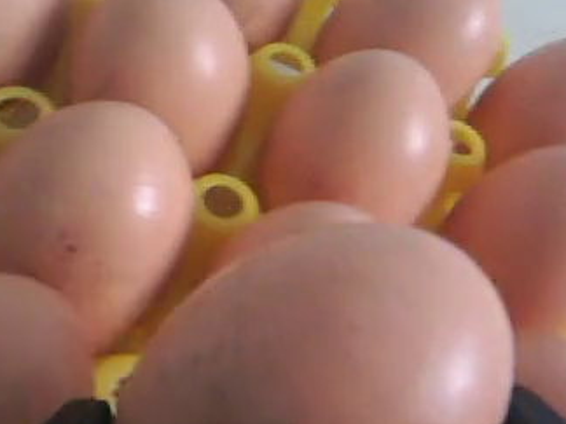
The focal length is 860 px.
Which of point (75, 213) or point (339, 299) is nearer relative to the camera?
point (339, 299)

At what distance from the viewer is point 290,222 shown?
164 mm

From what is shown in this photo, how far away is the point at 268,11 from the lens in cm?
22.2

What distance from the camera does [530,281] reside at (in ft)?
0.614

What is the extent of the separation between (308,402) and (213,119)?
0.355 feet

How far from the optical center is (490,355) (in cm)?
9.9

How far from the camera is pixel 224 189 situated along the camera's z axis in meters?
0.188

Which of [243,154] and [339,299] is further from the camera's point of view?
[243,154]

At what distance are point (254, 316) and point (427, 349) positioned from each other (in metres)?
0.019

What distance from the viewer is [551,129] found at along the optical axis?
218 millimetres

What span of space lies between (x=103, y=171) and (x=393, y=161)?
62 mm

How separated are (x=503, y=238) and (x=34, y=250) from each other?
0.100 metres

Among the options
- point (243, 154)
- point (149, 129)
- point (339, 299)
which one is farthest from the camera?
point (243, 154)

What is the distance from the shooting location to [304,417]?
0.091 m

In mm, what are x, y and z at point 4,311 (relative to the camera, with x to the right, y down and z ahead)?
(-45, 16, 140)

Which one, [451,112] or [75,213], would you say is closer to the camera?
[75,213]

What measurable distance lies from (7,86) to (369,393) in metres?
0.134

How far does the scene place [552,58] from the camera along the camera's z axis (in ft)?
0.743

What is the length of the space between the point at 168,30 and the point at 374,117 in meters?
0.047

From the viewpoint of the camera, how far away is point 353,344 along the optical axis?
9.2 cm

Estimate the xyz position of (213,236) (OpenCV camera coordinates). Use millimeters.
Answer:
(-14, 5, 178)

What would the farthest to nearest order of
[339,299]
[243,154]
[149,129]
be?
[243,154]
[149,129]
[339,299]

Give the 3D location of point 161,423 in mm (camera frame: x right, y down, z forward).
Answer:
(-14, 24, 98)
